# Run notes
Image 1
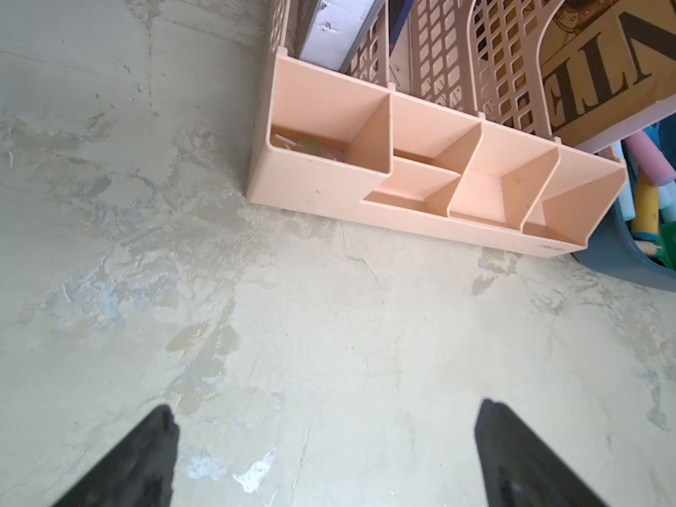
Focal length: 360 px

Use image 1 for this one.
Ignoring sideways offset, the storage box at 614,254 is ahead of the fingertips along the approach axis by 9.3 inches.
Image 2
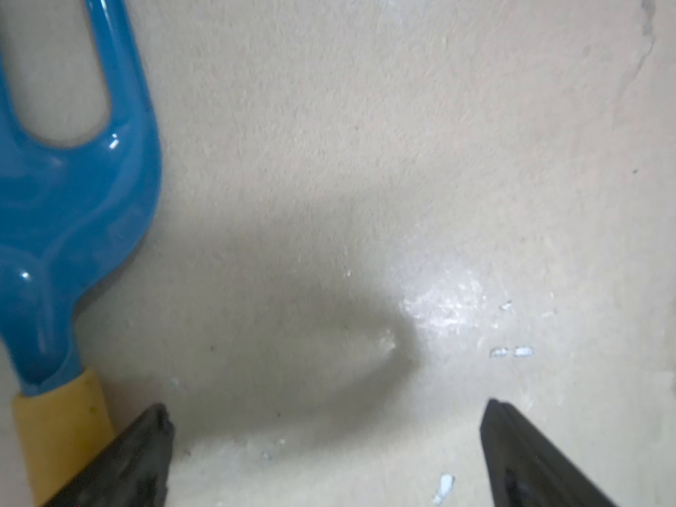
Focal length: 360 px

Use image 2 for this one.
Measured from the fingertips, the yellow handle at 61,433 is 2.5 inches away.
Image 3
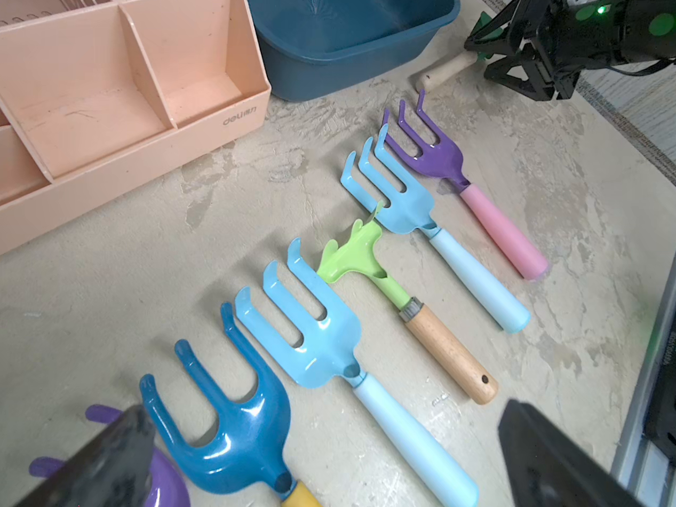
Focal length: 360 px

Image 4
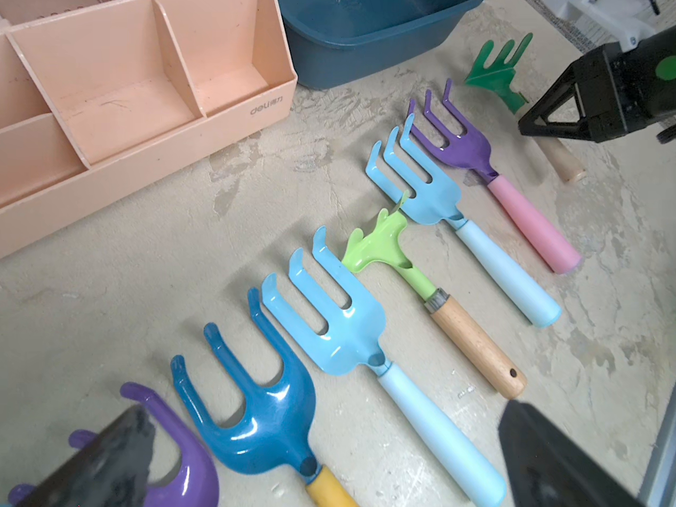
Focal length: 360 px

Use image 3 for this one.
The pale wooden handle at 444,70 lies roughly 16.1 inches from the fingertips.
